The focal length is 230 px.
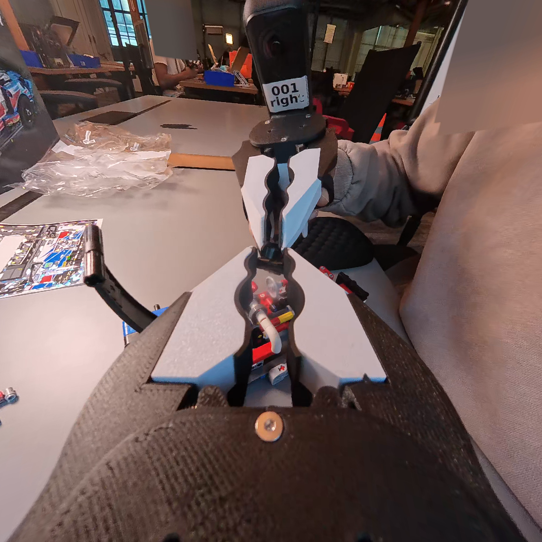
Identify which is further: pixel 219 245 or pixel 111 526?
pixel 219 245

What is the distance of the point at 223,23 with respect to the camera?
4.83 metres

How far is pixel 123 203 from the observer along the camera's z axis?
1.399 feet

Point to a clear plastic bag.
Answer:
(102, 164)

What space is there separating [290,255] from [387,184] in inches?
11.76

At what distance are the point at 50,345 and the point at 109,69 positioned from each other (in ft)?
13.53

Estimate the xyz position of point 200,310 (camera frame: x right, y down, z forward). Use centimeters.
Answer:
(-2.6, 1.5, 8.6)

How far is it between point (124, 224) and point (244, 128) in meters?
0.71

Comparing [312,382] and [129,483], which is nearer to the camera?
[129,483]

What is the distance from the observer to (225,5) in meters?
4.76

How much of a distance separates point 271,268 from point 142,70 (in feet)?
10.70

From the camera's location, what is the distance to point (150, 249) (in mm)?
332

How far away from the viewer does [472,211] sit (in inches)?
8.65

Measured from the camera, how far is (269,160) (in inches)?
7.81

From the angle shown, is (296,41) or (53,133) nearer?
(296,41)

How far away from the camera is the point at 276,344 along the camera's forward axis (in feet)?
0.55

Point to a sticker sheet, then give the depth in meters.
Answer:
(38, 255), 0.303 meters

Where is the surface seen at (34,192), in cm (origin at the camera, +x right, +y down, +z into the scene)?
(-44.6, -14.8, 42.8)

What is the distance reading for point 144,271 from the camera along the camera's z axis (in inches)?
11.74
